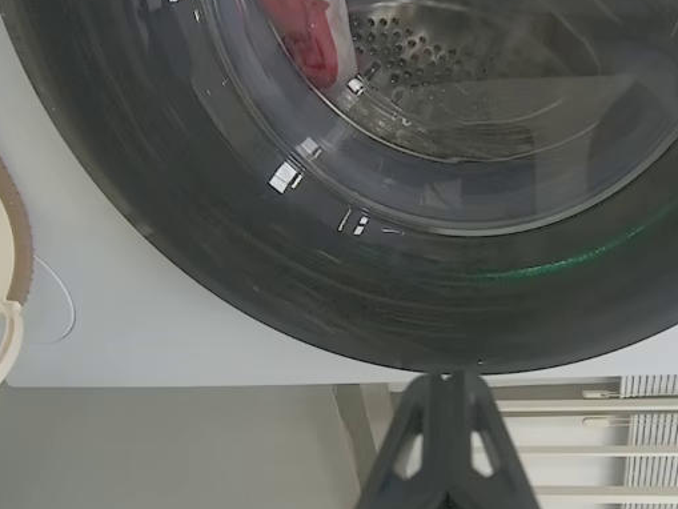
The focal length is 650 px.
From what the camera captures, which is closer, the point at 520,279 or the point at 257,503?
the point at 520,279

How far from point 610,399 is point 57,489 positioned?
1.48 metres

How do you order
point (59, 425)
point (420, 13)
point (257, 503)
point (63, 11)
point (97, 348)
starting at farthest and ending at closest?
1. point (257, 503)
2. point (59, 425)
3. point (97, 348)
4. point (420, 13)
5. point (63, 11)

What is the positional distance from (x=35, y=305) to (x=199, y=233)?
0.21m

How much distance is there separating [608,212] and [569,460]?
1.73m

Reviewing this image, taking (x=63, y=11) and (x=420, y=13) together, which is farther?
(x=420, y=13)

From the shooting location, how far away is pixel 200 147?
1.342ft

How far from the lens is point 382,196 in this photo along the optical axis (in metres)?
0.45

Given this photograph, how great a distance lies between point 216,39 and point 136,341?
0.27 metres

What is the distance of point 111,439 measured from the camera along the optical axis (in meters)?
0.80

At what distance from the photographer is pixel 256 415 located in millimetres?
1203

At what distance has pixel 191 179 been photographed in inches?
16.34

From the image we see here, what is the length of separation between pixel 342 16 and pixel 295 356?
0.26 metres

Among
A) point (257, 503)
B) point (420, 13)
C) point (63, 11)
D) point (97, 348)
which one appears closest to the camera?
point (63, 11)

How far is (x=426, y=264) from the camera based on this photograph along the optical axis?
0.42 meters

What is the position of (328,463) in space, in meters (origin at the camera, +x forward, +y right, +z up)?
(1.574, -0.024, -0.514)

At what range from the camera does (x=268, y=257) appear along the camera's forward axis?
1.418 ft

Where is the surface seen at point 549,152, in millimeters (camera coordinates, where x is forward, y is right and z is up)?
(419, 138, 66)

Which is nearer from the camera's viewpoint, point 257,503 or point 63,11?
point 63,11

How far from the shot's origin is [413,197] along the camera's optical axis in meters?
0.45

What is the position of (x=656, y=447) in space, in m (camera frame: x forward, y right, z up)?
(1.743, 0.928, -0.563)

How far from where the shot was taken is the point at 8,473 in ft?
2.12

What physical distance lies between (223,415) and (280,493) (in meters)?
0.29
